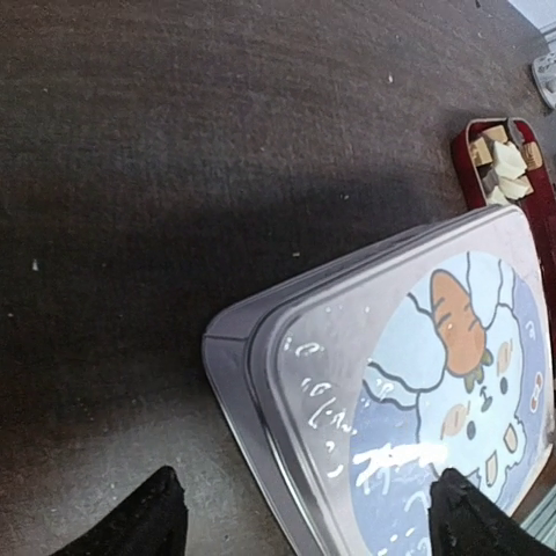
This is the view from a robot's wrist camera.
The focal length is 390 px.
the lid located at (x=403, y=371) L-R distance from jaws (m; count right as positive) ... 0.036
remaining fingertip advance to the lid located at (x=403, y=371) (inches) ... 2.1
